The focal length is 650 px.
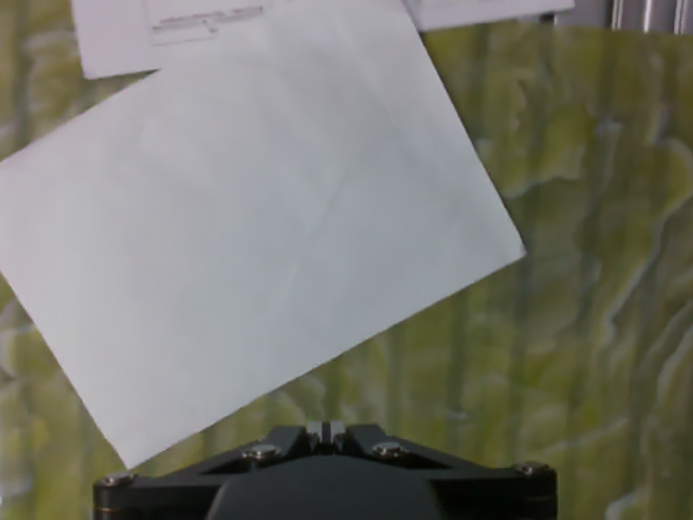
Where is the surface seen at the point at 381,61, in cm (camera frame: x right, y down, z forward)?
(2.2, -12.2, 40.0)

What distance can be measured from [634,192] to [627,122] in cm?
4.4

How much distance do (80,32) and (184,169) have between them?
101 mm

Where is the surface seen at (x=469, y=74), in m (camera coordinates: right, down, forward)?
(0.076, -0.114, 0.403)

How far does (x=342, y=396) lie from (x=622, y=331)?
0.186m

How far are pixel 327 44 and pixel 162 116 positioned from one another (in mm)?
110

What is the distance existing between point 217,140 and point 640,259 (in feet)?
0.912

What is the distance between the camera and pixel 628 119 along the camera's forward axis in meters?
0.410

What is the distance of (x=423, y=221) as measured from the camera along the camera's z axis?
0.413m

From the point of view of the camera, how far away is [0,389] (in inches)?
16.48

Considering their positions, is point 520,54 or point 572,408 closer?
point 520,54

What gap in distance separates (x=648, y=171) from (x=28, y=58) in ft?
1.274

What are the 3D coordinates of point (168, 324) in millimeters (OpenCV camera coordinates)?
(-114, 41, 416)

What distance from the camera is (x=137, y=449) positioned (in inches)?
16.81

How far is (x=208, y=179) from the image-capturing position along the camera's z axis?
405 millimetres

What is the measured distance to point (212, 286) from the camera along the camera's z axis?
41.4cm

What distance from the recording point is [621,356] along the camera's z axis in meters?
0.428

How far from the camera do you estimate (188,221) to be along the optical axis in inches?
16.07

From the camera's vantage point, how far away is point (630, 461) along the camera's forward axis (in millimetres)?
439

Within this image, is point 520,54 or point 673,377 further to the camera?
point 673,377
